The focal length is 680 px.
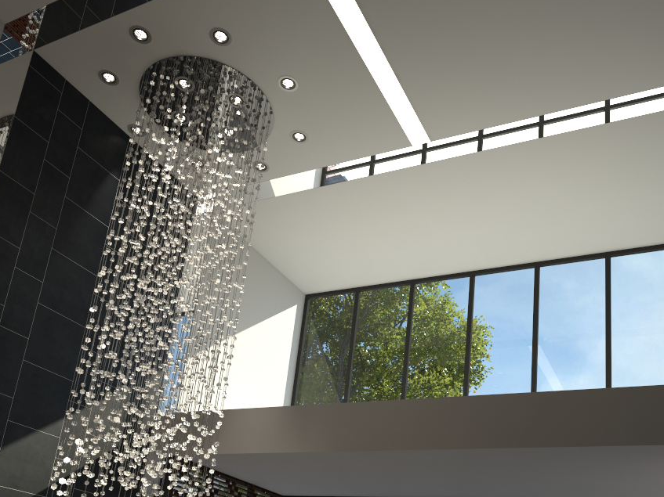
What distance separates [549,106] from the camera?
6.66 metres

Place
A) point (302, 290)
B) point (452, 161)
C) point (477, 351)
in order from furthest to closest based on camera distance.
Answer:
point (302, 290) → point (477, 351) → point (452, 161)

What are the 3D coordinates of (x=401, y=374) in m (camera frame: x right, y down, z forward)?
(0.94, 1.68, 9.06)

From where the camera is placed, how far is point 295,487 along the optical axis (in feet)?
27.0

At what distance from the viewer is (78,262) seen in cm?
680

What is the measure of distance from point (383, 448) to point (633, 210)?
13.3 ft

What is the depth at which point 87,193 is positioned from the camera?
7.10 metres

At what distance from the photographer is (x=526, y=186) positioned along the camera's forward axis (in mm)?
7672

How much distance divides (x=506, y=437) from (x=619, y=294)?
345 centimetres

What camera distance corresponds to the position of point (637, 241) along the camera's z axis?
828cm

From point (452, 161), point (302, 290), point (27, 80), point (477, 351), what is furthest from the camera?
point (302, 290)

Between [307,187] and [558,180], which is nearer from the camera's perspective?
[558,180]

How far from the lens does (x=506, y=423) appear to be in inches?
222

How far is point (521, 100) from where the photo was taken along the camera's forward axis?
665 cm

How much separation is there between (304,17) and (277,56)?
51cm

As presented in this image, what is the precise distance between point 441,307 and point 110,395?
518cm

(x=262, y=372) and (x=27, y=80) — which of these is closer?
(x=27, y=80)

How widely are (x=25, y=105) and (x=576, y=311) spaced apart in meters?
6.32

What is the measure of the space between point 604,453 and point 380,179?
390cm

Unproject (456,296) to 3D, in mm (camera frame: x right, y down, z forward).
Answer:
(1694, 636, 9278)

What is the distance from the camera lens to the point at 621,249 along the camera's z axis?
8.46 m

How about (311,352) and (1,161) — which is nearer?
(1,161)

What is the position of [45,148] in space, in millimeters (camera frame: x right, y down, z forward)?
(-2637, -877, 6776)
